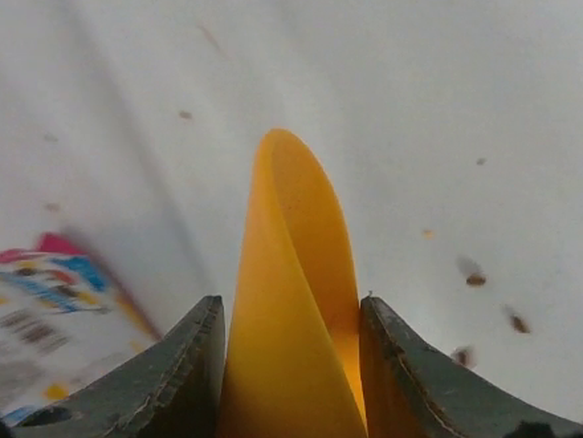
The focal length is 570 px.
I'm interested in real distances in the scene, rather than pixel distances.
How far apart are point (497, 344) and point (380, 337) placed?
181 mm

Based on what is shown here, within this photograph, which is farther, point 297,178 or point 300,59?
point 300,59

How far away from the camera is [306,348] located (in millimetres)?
110

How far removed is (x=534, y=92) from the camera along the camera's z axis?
25.1 cm

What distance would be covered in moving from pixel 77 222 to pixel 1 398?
0.576 ft

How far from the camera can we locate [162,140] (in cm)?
35.0

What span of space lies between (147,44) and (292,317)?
0.280 metres

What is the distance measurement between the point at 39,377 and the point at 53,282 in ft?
0.259

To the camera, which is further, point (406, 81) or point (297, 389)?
point (406, 81)

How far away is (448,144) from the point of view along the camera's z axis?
270 mm

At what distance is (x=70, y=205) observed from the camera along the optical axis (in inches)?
15.46

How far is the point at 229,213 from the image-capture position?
0.332 meters

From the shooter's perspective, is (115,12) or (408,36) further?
(115,12)

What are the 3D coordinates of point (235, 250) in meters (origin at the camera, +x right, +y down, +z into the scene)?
(-0.033, 0.018, 0.333)

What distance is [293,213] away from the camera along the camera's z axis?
0.470 ft

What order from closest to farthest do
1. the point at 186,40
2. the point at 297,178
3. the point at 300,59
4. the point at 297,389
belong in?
1. the point at 297,389
2. the point at 297,178
3. the point at 300,59
4. the point at 186,40

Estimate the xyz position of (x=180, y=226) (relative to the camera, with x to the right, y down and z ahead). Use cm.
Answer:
(-6.8, 0.5, 35.0)

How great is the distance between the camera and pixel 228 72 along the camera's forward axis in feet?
1.060

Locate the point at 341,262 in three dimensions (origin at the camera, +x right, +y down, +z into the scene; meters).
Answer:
(0.014, 0.012, 0.156)

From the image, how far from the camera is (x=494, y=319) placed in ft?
0.879

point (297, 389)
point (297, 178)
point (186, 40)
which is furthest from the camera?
point (186, 40)

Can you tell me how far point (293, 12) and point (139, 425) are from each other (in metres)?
0.268

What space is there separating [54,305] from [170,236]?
82mm
